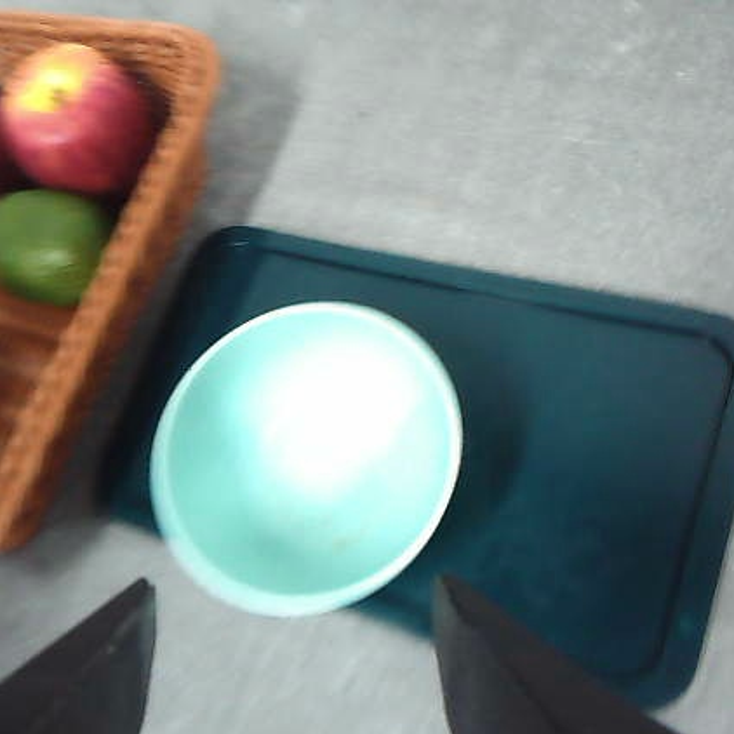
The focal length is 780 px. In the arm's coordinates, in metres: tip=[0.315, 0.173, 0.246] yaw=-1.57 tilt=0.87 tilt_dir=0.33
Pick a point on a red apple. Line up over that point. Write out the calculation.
Red apple: at (77, 113)
Going straight down, the gripper lands at: (483, 710)
Error right in the picture ≈ -0.148 m
Error up in the picture ≈ 0.254 m
Picture right, in the arm's axes = (cos(yaw), sin(yaw)) = (cos(-1.57), sin(-1.57)) = (0.001, -1.000)
Picture up, in the arm's axes = (-sin(yaw), cos(yaw)) = (1.000, 0.001)
Move = error right × picture right + error up × picture up = -0.148 × (0.001, -1.000) + 0.254 × (1.000, 0.001) = (0.254, 0.148) m
Goal = tip + move = (0.315, 0.173) + (0.254, 0.148) = (0.569, 0.321) m
Distance to move = √(0.254² + 0.148²) = 0.294 m
Lined up to begin with (within 0.02 m)? 0.294 ≥ 0.02, so no
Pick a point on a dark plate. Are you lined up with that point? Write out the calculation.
Dark plate: at (625, 472)
Going straight down, the gripper lands at: (483, 710)
Error right in the picture ≈ 0.065 m
Error up in the picture ≈ 0.089 m
Picture right, in the arm's axes = (cos(yaw), sin(yaw)) = (cos(-1.57), sin(-1.57)) = (0.001, -1.000)
Picture up, in the arm's axes = (-sin(yaw), cos(yaw)) = (1.000, 0.001)
Move = error right × picture right + error up × picture up = 0.065 × (0.001, -1.000) + 0.089 × (1.000, 0.001) = (0.089, -0.065) m
Goal = tip + move = (0.315, 0.173) + (0.089, -0.065) = (0.404, 0.108) m
Distance to move = √(0.089² + (-0.065)²) = 0.110 m
Lined up (within 0.02 m)? 0.110 ≥ 0.02, so no
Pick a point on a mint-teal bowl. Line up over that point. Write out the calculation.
Mint-teal bowl: at (306, 456)
Going straight down, the gripper lands at: (483, 710)
Error right in the picture ≈ -0.065 m
Error up in the picture ≈ 0.106 m
Picture right, in the arm's axes = (cos(yaw), sin(yaw)) = (cos(-1.57), sin(-1.57)) = (0.001, -1.000)
Picture up, in the arm's axes = (-sin(yaw), cos(yaw)) = (1.000, 0.001)
Move = error right × picture right + error up × picture up = -0.065 × (0.001, -1.000) + 0.106 × (1.000, 0.001) = (0.106, 0.065) m
Goal = tip + move = (0.315, 0.173) + (0.106, 0.065) = (0.421, 0.238) m
Distance to move = √(0.106² + 0.065²) = 0.124 m
Lined up to begin with (within 0.02 m)? 0.124 ≥ 0.02, so no
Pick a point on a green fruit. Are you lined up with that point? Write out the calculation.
Green fruit: at (42, 244)
Going straight down, the gripper lands at: (483, 710)
Error right in the picture ≈ -0.173 m
Error up in the picture ≈ 0.201 m
Picture right, in the arm's axes = (cos(yaw), sin(yaw)) = (cos(-1.57), sin(-1.57)) = (0.001, -1.000)
Picture up, in the arm's axes = (-sin(yaw), cos(yaw)) = (1.000, 0.001)
Move = error right × picture right + error up × picture up = -0.173 × (0.001, -1.000) + 0.201 × (1.000, 0.001) = (0.201, 0.173) m
Goal = tip + move = (0.315, 0.173) + (0.201, 0.173) = (0.516, 0.346) m
Distance to move = √(0.201² + 0.173²) = 0.265 m
Lined up (within 0.02 m)? 0.265 ≥ 0.02, so no
